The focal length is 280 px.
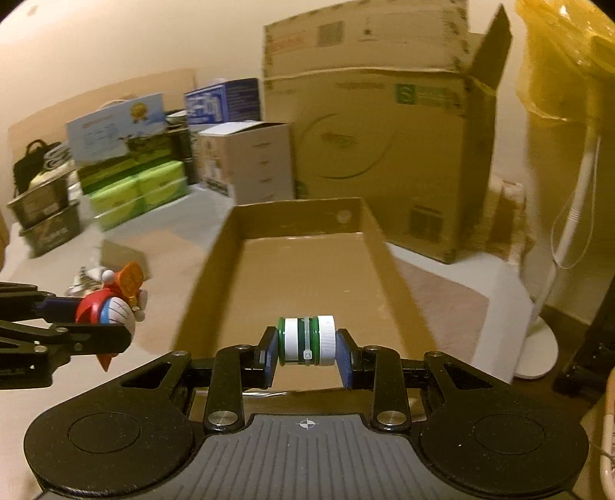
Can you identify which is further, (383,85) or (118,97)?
(118,97)

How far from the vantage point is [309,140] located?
1.545 feet

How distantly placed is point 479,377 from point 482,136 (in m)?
0.432

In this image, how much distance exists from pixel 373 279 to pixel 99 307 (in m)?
0.319

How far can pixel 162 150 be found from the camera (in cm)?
65.7

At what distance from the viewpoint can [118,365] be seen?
269 millimetres

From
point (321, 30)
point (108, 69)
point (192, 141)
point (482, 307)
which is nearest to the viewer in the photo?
point (482, 307)

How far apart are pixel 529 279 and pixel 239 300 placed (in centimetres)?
101.9

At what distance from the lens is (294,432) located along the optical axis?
53 mm

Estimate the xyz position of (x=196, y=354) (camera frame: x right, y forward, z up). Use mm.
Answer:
(-104, 251, -83)

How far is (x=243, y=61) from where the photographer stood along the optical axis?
1.265 m

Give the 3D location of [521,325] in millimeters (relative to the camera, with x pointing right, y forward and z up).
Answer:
(282, 292, -78)

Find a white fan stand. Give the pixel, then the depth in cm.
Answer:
(538, 346), 70.7 cm

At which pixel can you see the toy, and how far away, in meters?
(111,304), 0.146 meters

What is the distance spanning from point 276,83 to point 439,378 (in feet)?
1.793

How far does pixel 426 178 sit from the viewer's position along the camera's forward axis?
1.171ft

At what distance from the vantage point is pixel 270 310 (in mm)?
341

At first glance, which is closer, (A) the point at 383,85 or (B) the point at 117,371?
(B) the point at 117,371

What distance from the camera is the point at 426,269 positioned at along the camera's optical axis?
39.2cm
